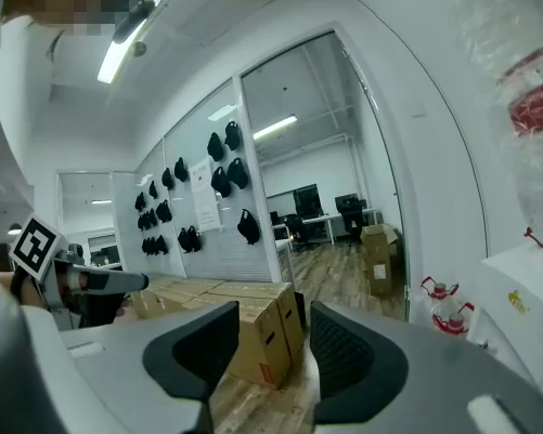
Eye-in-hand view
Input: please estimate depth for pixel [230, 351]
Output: 7.8 centimeters
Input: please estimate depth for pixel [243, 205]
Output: 129.3 centimeters
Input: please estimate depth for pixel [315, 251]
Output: 399.8 centimeters
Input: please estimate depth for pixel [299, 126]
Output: 390.1 centimeters
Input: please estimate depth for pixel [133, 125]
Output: 242.0 centimeters
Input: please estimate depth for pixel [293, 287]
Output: 112.8 centimeters
